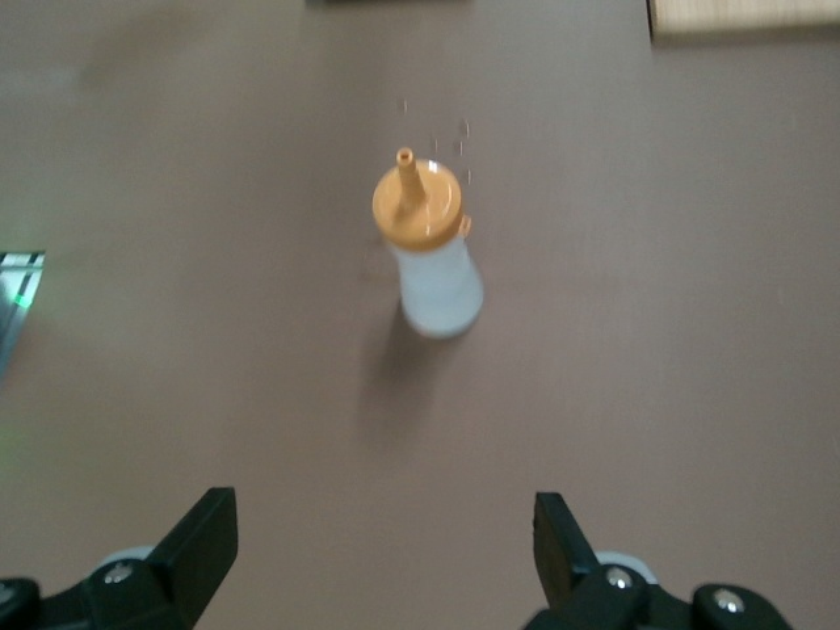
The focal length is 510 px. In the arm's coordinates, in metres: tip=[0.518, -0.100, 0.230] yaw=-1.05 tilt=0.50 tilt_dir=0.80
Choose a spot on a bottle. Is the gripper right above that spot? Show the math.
Bottle: at (424, 226)
Where the gripper would land: (456, 505)
Offset right in the picture: about 0.000 m
Offset up in the picture: about 0.163 m
Picture right, in the arm's axes = (cos(yaw), sin(yaw)) = (cos(-1.05), sin(-1.05)) = (0.498, -0.867)
Picture up, in the arm's axes = (-sin(yaw), cos(yaw)) = (0.867, 0.498)
Move = offset right * picture right + offset up * picture up = 0.000 * (0.498, -0.867) + 0.163 * (0.867, 0.498) = (0.141, 0.081) m
New position = tip + move = (0.518, -0.100) + (0.141, 0.081) = (0.659, -0.019) m
Length of the move = sqrt(0.141^2 + 0.081^2) = 0.163 m
Lined up (within 0.02 m)? 0.163 >= 0.02, so no
